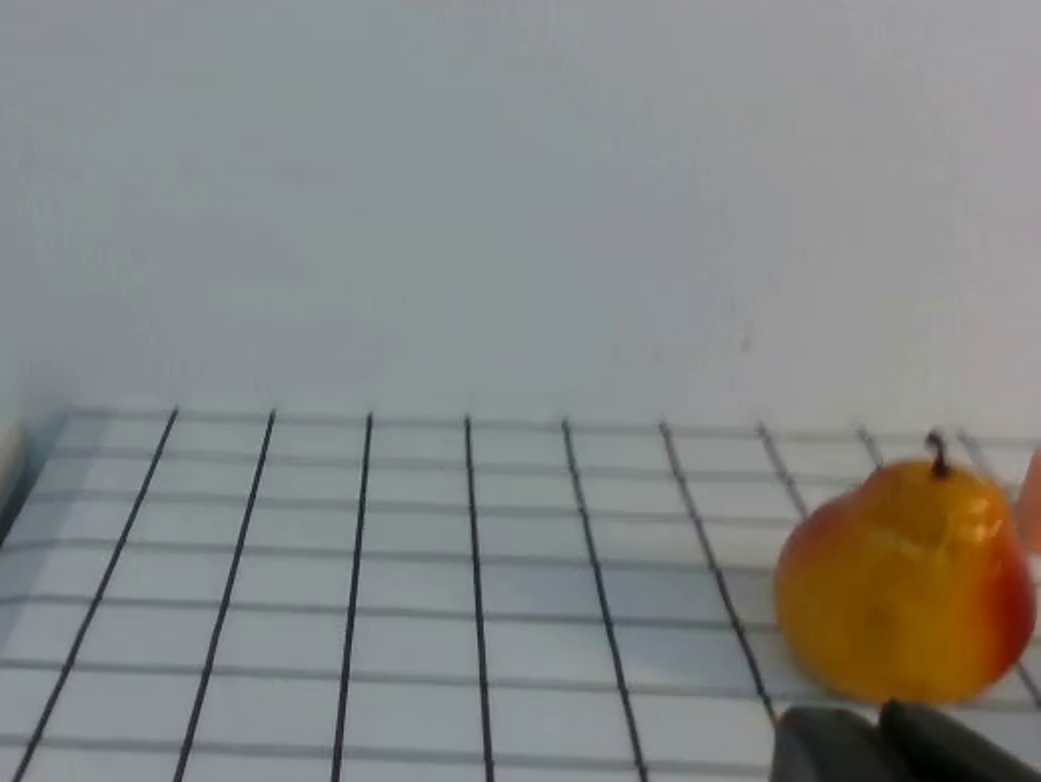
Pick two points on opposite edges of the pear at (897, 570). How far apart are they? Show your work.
Real size ~ 7.1 cm
Endpoints: (846, 492), (978, 694)
Apparent size = sqrt((978 - 846)**2 + (694 - 492)**2) = 241 px
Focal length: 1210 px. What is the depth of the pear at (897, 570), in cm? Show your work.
Depth = focal length * real size / apparent size = 1210 * 7.1 / 241 = 35.6 cm
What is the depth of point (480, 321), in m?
0.512
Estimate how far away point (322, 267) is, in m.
0.499
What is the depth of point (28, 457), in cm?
52.9
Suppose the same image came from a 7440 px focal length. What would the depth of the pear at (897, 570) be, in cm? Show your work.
Depth = focal length * real size / apparent size = 7440 * 7.1 / 241 = 219.2 cm
